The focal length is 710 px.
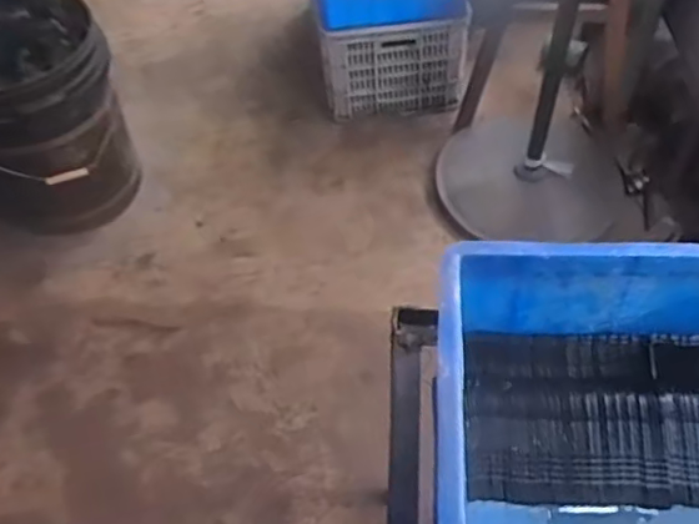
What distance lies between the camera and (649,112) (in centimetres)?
184.2

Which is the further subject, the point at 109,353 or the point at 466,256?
the point at 109,353

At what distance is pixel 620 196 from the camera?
5.486 ft

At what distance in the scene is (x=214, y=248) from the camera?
1650mm

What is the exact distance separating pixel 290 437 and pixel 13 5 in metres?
1.045

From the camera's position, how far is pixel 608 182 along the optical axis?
1695 millimetres

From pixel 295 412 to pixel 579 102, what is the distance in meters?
1.167

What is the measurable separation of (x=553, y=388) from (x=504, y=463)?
3.46 inches

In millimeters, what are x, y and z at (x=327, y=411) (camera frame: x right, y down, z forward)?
(-41, 295, 1416)

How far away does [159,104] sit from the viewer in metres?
1.873

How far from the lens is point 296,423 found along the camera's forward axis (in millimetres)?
1389

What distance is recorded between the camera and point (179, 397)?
1397 mm

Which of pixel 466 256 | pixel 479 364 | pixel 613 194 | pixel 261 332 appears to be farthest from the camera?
pixel 613 194

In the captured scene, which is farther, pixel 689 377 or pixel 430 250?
pixel 430 250

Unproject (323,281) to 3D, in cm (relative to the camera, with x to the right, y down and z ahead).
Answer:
(-5.5, 4.3, 158.7)

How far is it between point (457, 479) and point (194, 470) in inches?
38.05

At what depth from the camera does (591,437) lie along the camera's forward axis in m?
0.625

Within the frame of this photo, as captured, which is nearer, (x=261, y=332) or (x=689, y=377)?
(x=689, y=377)

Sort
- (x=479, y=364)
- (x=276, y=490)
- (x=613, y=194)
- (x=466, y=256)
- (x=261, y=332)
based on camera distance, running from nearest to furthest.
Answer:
(x=466, y=256) < (x=479, y=364) < (x=276, y=490) < (x=261, y=332) < (x=613, y=194)

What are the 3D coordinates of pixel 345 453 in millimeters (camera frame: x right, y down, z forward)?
(-7, 370, 1380)

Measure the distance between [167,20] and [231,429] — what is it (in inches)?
51.50

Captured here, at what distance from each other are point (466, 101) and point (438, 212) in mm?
411

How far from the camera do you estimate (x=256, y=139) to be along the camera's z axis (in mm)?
1802
